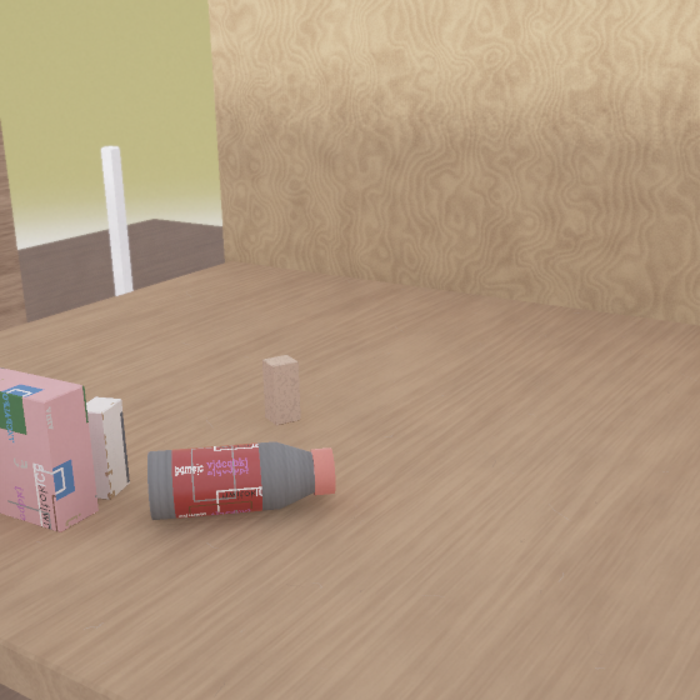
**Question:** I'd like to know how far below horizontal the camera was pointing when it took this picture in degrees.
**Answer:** 18°

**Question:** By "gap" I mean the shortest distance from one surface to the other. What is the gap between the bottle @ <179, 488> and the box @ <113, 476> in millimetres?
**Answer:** 29 millimeters

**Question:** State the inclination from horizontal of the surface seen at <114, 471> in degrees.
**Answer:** 89°

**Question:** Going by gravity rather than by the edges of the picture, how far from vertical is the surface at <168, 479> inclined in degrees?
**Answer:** 34°

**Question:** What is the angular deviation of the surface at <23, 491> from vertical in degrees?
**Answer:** 0°

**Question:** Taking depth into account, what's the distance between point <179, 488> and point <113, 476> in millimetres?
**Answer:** 73 millimeters

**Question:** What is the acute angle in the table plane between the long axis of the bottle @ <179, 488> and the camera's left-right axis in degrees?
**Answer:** 8°

